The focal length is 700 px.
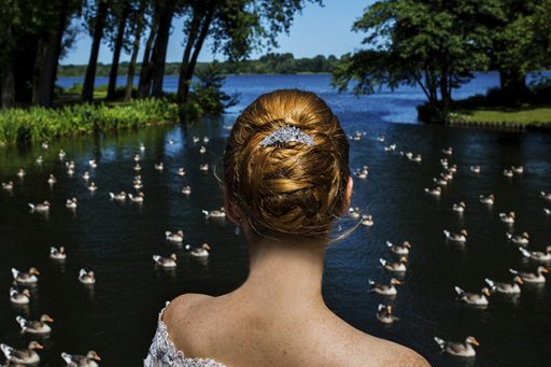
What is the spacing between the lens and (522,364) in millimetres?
12508

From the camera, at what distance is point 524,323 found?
47.4ft

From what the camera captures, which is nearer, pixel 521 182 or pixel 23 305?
pixel 23 305

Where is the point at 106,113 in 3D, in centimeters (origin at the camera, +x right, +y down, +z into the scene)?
(-1119, -462, 4584)

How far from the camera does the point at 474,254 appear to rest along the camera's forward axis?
19026 mm

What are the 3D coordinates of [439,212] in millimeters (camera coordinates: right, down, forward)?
(5379, 950, 23309)

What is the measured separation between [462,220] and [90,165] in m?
17.0

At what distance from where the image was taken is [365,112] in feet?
208

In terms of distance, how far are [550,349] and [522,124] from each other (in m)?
33.4

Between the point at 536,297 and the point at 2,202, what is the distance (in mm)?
17804

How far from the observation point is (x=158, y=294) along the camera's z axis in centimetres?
1580

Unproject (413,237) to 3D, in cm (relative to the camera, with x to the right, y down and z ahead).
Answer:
(400, 156, 2056)

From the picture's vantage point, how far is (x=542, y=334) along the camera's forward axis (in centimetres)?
1385

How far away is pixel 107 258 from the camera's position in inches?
720

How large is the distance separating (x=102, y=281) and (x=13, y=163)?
1818 cm

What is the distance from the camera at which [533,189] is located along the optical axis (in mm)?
26447

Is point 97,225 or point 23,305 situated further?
point 97,225

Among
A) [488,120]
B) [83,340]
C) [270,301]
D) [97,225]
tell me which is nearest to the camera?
[270,301]

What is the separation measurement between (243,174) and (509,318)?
13526 millimetres

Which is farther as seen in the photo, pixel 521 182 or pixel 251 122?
pixel 521 182

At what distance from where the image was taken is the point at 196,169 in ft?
103

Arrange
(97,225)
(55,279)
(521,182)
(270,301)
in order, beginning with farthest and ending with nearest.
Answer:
(521,182) > (97,225) > (55,279) > (270,301)

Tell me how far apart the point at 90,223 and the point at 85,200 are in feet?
10.9
